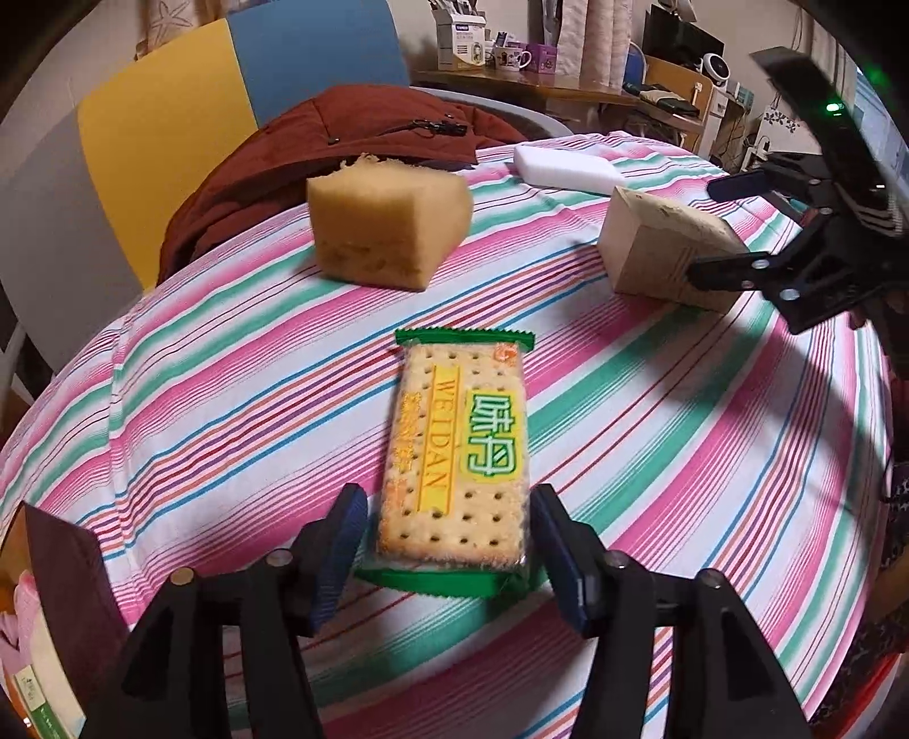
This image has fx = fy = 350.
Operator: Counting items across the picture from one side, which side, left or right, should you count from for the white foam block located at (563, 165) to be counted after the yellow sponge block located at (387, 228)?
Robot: left
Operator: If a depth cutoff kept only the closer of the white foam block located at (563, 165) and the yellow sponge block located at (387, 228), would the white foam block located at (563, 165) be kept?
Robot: no
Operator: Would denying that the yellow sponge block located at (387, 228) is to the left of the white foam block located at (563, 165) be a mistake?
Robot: yes
